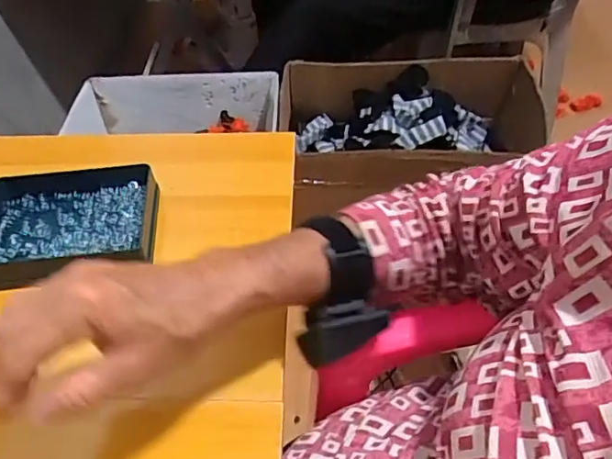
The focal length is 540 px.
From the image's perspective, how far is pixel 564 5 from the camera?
1.110m

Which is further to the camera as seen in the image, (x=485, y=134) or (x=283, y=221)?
(x=485, y=134)

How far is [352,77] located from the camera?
1076mm

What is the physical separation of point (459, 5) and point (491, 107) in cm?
21.5

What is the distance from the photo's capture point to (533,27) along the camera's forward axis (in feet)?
3.692

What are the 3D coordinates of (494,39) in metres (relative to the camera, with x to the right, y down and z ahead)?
(0.382, -0.387, 1.122)

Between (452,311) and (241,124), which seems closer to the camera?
(452,311)

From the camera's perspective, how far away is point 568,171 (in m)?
0.303

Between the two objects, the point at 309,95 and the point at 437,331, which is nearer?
the point at 437,331

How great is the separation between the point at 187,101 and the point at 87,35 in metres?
0.538

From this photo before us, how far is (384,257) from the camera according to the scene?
0.373 metres

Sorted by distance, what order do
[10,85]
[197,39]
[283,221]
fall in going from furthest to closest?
[197,39]
[10,85]
[283,221]

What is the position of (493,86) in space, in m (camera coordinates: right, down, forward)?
(0.371, -0.284, 1.096)

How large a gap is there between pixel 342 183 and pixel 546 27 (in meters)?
0.582

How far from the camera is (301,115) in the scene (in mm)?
1143

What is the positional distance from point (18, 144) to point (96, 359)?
1.258 feet

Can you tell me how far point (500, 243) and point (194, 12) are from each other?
4.222 feet

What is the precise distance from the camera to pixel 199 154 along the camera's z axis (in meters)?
0.551

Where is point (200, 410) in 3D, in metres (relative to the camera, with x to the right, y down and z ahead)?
(-0.073, 0.125, 0.372)

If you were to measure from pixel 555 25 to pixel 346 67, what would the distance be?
0.451 metres

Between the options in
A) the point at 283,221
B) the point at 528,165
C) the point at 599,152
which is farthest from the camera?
the point at 283,221

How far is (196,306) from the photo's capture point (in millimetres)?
299

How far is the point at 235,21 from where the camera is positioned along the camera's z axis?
1.356 meters
